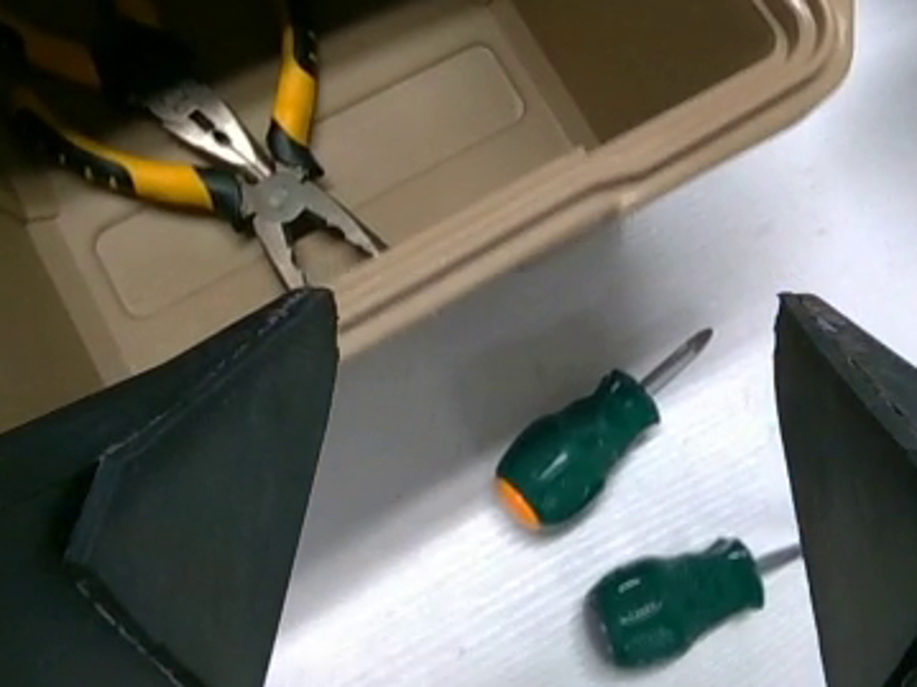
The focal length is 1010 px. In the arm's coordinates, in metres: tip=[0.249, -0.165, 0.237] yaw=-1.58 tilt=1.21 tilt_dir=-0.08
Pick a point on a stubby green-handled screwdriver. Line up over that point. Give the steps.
Stubby green-handled screwdriver: at (563, 458)
Spot straight below the gripper: (466, 440)
Gap right in the picture ≈ 0.031 m
Gap up in the picture ≈ -0.008 m
Picture right, in the arm's axes = (cos(yaw), sin(yaw)) = (cos(-1.58), sin(-1.58)) = (-0.009, -1.000)
Picture up, in the arm's axes = (-sin(yaw), cos(yaw)) = (1.000, -0.009)
Move = gap right × picture right + gap up × picture up = 0.031 × (-0.009, -1.000) + (-0.008) × (1.000, -0.009) = (-0.008, -0.031) m
Target = tip + move = (0.249, -0.165) + (-0.008, -0.031) = (0.241, -0.196) m
Distance to move = √((-0.008)² + (-0.031)²) = 0.032 m
Lined up to begin with (within 0.02 m)? 0.032 ≥ 0.02, so no
